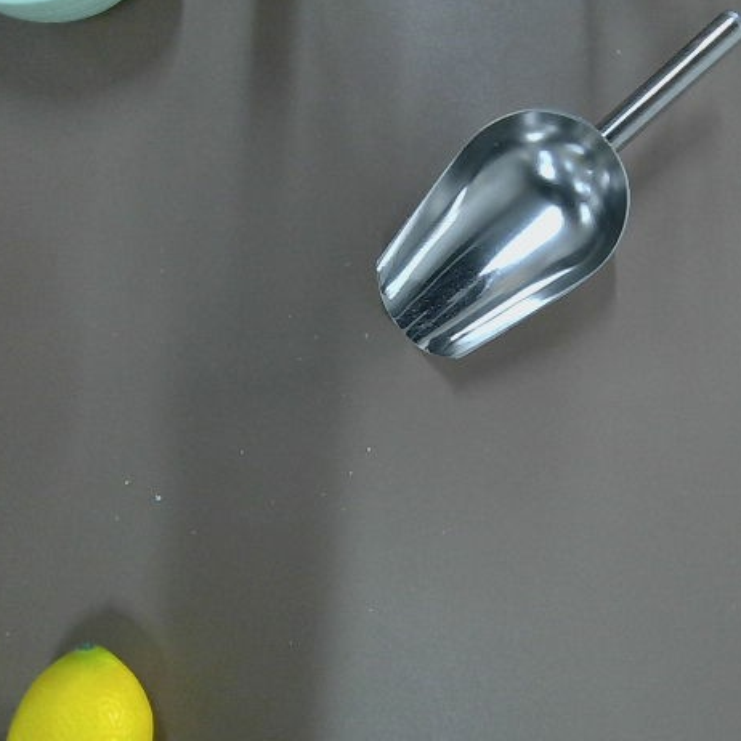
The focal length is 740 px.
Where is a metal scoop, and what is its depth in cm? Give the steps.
Pixel: (507, 236)
Edge pixels: (522, 111), (621, 235)
Apparent size = sqrt((621 - 522)**2 + (235 - 111)**2) = 159 px
Physical size ~ 8.4 cm
Distance from the camera = focal length * physical size / apparent size = 740 * 8.4 / 159 = 39.1 cm
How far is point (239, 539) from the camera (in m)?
0.404
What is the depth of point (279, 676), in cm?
39.6
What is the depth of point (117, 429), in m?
0.409
